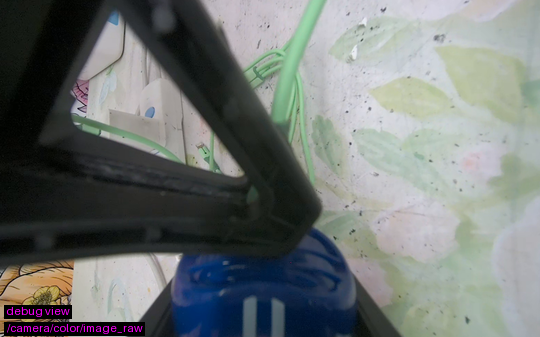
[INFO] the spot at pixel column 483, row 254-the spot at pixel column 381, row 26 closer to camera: the spot at pixel column 483, row 254
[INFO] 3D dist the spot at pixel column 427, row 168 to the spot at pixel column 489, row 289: 0.06 metres
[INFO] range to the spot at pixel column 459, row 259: 0.13 metres
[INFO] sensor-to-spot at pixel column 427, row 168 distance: 0.14 metres
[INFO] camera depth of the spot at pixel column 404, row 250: 0.15 metres
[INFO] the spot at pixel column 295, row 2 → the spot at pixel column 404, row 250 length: 0.20 metres
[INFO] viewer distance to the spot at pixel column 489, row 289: 0.13 metres
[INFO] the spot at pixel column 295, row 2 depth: 0.20 metres
